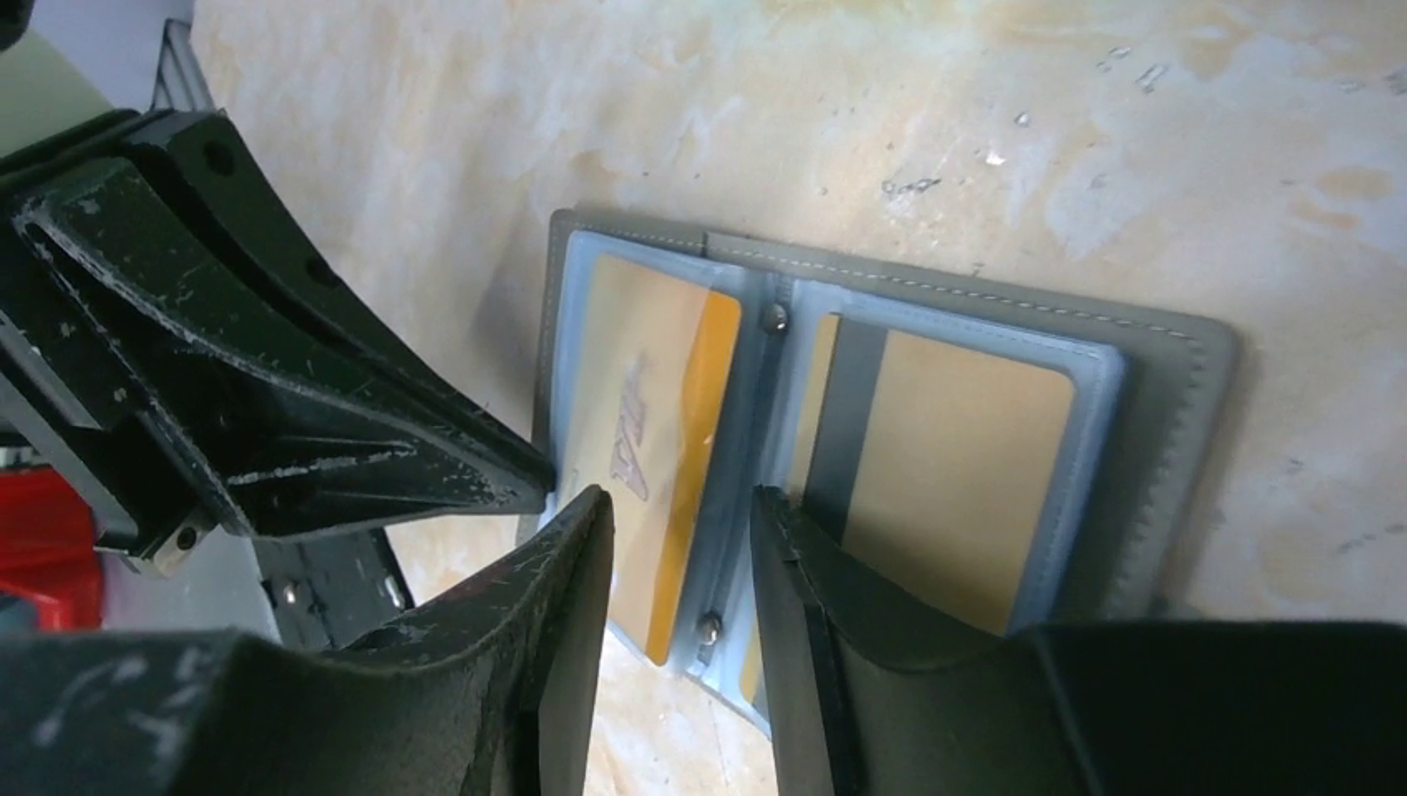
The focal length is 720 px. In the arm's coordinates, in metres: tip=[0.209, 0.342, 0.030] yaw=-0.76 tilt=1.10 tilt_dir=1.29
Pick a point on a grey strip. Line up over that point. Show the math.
Grey strip: at (847, 398)
Where the gripper would land: (705, 499)
Gap right in the image ≈ 0.031 m
Gap up in the image ≈ 0.021 m
Image right, in the arm's axes = (cos(yaw), sin(yaw)) = (cos(-0.76), sin(-0.76)) = (0.725, -0.689)
Image up, in the arm's axes = (-sin(yaw), cos(yaw)) = (0.689, 0.725)
Move = gap right × image right + gap up × image up = 0.031 × (0.725, -0.689) + 0.021 × (0.689, 0.725) = (0.037, -0.006) m
Target = tip + move = (0.209, 0.342) + (0.037, -0.006) = (0.246, 0.336) m
Distance to move = √(0.037² + (-0.006)²) = 0.037 m
Already lined up (within 0.02 m)? 0.037 ≥ 0.02, so no
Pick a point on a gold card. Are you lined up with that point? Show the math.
Gold card: at (661, 322)
Where the gripper would land: (705, 499)
Gap right in the image ≈ -0.009 m
Gap up in the image ≈ 0.038 m
Image right, in the arm's axes = (cos(yaw), sin(yaw)) = (cos(-0.76), sin(-0.76)) = (0.725, -0.689)
Image up, in the arm's axes = (-sin(yaw), cos(yaw)) = (0.689, 0.725)
Move = gap right × image right + gap up × image up = -0.009 × (0.725, -0.689) + 0.038 × (0.689, 0.725) = (0.020, 0.034) m
Target = tip + move = (0.209, 0.342) + (0.020, 0.034) = (0.229, 0.376) m
Distance to move = √(0.020² + 0.034²) = 0.039 m
Lined up (within 0.02 m)? 0.039 ≥ 0.02, so no
